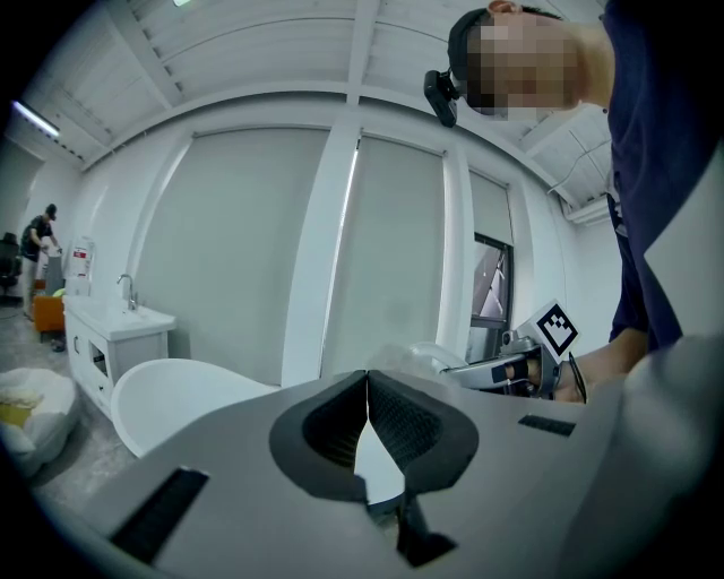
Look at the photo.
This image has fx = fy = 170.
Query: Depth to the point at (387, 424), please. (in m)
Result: Depth: 0.078 m.
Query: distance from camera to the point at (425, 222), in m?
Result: 1.175 m, roughly.
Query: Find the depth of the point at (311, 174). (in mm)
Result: I'd say 1086 mm.
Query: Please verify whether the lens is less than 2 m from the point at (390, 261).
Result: yep
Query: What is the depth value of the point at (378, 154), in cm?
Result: About 116.5 cm.
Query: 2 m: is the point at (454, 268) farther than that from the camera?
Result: nope
